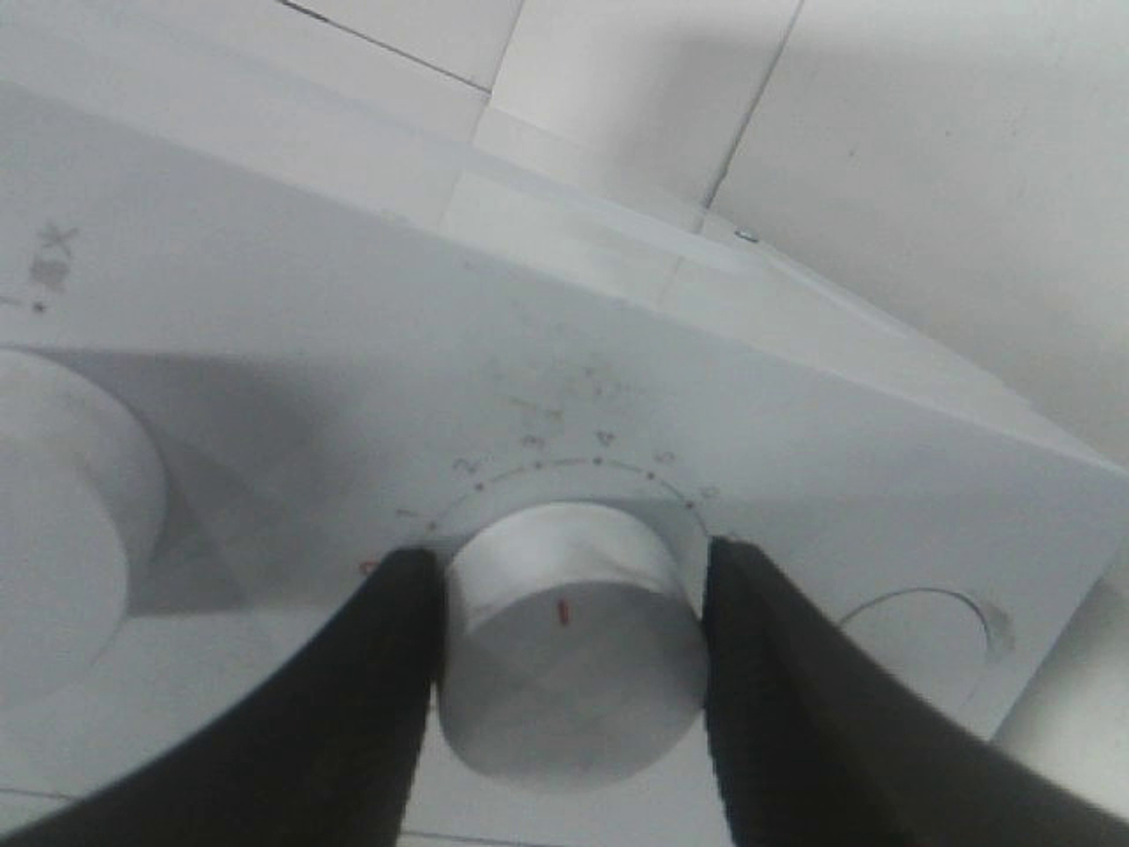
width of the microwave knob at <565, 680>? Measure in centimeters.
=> Around 3.3 cm, I'd say.
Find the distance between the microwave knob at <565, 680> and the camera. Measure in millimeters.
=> Its depth is about 113 mm.
